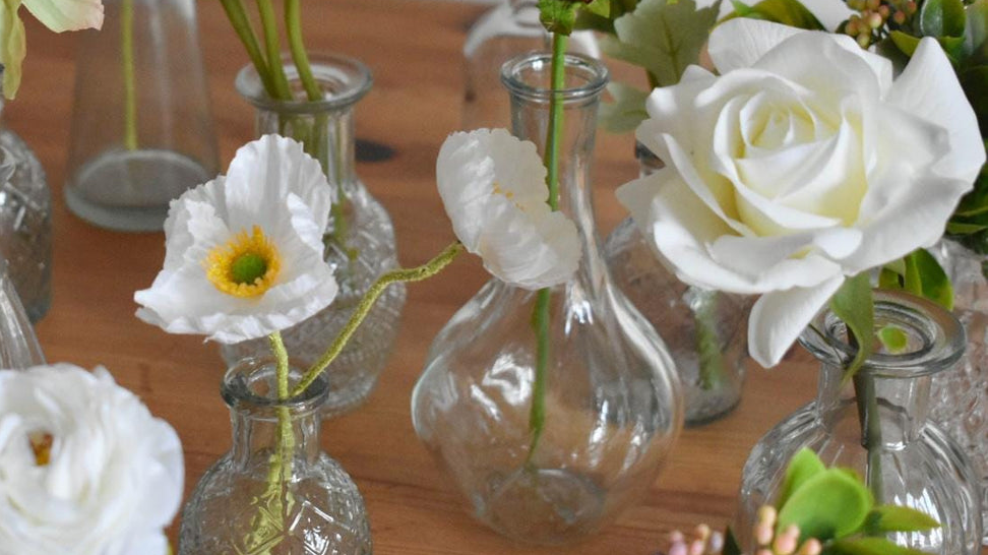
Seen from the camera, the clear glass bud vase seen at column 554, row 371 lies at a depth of 76 centimetres.
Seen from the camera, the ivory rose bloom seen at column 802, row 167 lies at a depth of 58 centimetres.
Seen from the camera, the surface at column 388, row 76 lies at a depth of 109 centimetres.
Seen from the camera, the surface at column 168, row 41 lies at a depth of 95 centimetres.
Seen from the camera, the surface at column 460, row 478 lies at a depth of 78 centimetres.
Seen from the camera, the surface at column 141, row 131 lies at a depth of 96 centimetres.
